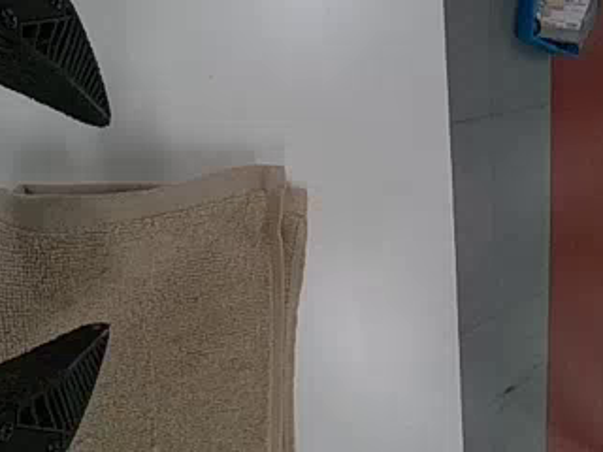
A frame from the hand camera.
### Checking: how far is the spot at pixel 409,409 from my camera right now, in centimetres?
34.7 centimetres.

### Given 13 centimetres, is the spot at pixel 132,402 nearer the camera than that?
No.

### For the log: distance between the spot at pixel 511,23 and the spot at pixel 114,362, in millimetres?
1821 millimetres.

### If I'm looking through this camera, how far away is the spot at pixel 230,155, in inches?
9.1 inches.

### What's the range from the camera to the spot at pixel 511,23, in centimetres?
157.0 centimetres.

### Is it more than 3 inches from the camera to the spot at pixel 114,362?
Yes.

